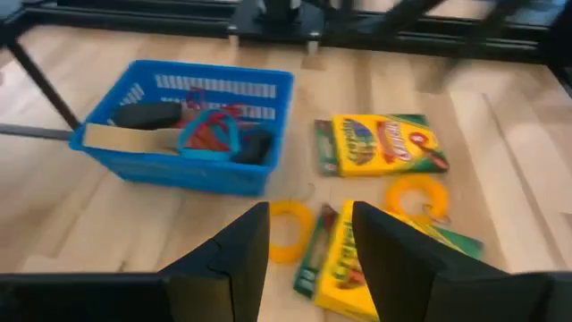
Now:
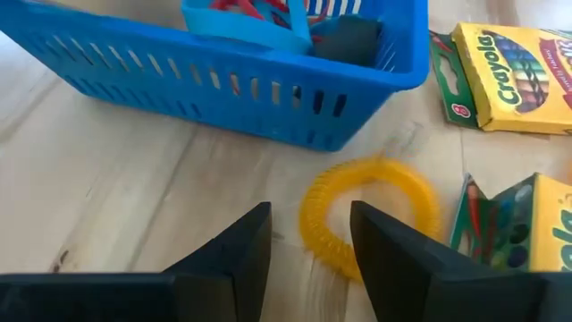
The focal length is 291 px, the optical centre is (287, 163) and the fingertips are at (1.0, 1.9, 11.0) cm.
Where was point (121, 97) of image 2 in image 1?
[146, 179]
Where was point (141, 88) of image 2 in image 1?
[157, 175]
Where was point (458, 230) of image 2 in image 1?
[313, 240]
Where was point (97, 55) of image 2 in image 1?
[135, 165]
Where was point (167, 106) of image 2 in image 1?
[170, 182]
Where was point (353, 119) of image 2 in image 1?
[258, 183]
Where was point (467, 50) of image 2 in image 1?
[335, 132]
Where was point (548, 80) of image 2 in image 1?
[376, 145]
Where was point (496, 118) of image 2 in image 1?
[345, 170]
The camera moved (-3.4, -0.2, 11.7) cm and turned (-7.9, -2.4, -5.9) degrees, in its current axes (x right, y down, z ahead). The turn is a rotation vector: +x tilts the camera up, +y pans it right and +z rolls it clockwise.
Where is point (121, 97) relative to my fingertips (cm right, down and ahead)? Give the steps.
In image 1: (146, 179)
Lens distortion: small
With the camera's turn undone = (146, 179) rotated by (7.9, 2.4, 5.9) degrees = (161, 125)
Parallax in x = 161 - 121 = 40 px
Pixels from centre = 161 - 287 = -126 px
Depth = (focal length · move right - pixels from centre · move ahead) / parallax = (291 · (-3.4) - (-126) · 11.7) / 40 = (-989.4 - (-1474.2)) / 40 = 484.8 / 40 = 12.1 cm
Right of the camera = (x - centre x) · depth / focal length = (121 - 287) · 12.1 / 291 = -6.9 cm
Down from the camera = (y - centre y) · depth / focal length = (97 - 163) · 12.1 / 291 = -2.7 cm
Offset = (right, down, depth) - fingertips = (-6.9, -2.7, 12.1) - (1.0, 1.9, 11.0) = (-7.9, -4.6, 1.1) cm
Between the fingers? no
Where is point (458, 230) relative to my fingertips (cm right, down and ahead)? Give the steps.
In image 1: (313, 240)
Lens distortion: small
With the camera's turn undone = (313, 240) rotated by (7.9, 2.4, 5.9) degrees = (319, 201)
Parallax in x = 319 - 458 = -139 px
Pixels from centre = 319 - 287 = 32 px
Depth = (focal length · move right - pixels from centre · move ahead) / parallax = (291 · (-3.4) - 32 · 11.7) / (-139) = (-989.4 - 374.4) / (-139) = -1363.8 / (-139) = 9.8 cm
Right of the camera = (x - centre x) · depth / focal length = (458 - 287) · 9.8 / 291 = 5.8 cm
Down from the camera = (y - centre y) · depth / focal length = (230 - 163) · 9.8 / 291 = 2.3 cm
Offset = (right, down, depth) - fingertips = (5.8, 2.3, 9.8) - (1.0, 1.9, 11.0) = (4.8, 0.4, -1.2) cm
Between the fingers? maybe
